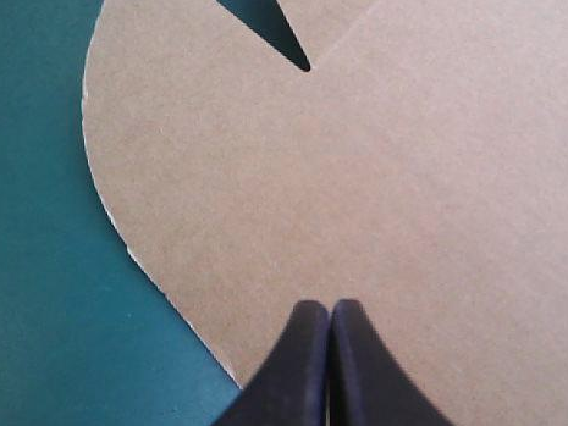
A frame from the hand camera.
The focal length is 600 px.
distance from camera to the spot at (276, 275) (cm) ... 23
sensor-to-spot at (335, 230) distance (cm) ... 24
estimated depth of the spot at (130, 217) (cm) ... 24
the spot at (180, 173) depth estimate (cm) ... 25
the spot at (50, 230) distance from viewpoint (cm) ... 24
